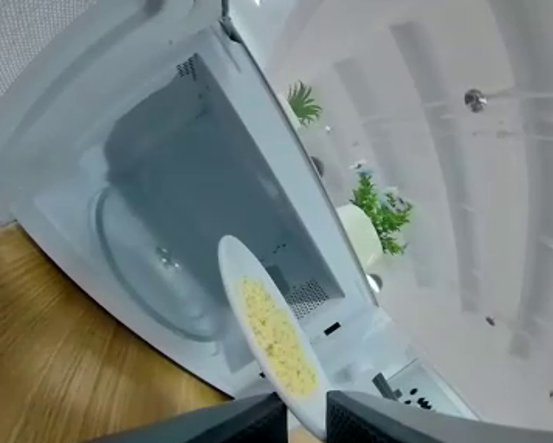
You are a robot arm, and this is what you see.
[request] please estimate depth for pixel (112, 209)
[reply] 0.253 metres
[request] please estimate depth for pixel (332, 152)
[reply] 4.969 metres
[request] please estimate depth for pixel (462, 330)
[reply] 3.578 metres
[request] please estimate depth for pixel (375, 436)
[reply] 0.050 metres
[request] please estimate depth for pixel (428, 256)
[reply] 4.210 metres
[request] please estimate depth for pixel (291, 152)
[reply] 0.199 metres
